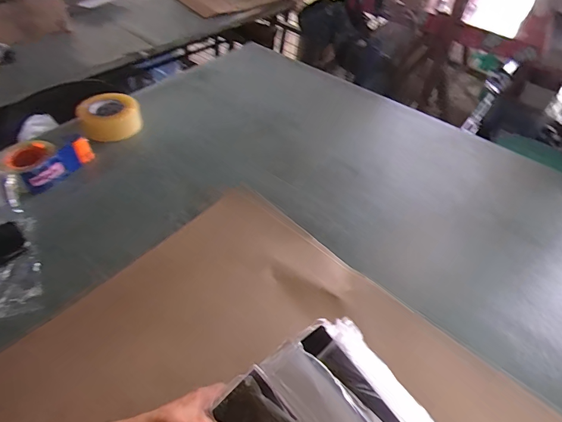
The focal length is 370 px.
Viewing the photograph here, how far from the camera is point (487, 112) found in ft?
7.013

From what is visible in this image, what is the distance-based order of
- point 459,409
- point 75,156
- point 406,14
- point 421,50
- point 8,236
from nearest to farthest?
point 459,409 → point 8,236 → point 75,156 → point 406,14 → point 421,50

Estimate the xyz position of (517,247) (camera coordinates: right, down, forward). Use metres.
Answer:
(0.757, 0.115, 1.181)

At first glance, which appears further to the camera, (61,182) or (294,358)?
(61,182)

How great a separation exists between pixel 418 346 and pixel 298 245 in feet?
0.832

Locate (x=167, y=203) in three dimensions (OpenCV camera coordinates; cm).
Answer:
(-27.5, -1.8, 89.4)

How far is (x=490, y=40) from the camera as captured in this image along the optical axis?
171.2cm

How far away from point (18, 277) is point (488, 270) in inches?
50.33

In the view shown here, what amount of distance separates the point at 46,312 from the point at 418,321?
0.594m

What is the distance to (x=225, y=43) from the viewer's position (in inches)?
97.40

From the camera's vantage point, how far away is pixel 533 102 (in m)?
1.806

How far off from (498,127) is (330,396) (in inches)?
81.74

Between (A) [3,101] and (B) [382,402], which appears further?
(A) [3,101]

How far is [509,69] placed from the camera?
2250mm

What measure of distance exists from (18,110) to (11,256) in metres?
1.056

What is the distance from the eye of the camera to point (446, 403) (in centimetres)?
52.8

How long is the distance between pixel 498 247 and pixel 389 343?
84.1cm

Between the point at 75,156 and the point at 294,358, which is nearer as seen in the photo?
the point at 294,358

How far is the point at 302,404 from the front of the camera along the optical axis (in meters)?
0.401

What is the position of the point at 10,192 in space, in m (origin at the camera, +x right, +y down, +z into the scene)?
(-0.576, -0.040, 0.785)

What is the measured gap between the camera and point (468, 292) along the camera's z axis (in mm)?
1232

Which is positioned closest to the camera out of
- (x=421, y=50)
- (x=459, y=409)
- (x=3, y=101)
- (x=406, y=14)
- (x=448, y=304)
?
(x=459, y=409)

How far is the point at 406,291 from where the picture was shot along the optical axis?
1.277 metres
